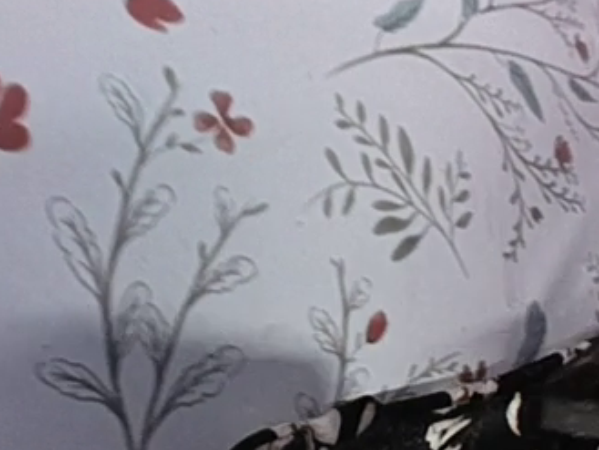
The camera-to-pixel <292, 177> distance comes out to 12.8 centimetres.
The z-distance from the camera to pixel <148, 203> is 10.8 centimetres.
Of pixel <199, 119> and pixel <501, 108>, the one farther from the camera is pixel <501, 108>.
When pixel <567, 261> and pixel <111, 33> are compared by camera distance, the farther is pixel <567, 261>.
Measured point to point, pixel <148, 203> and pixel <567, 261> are 14.1 centimetres apart.
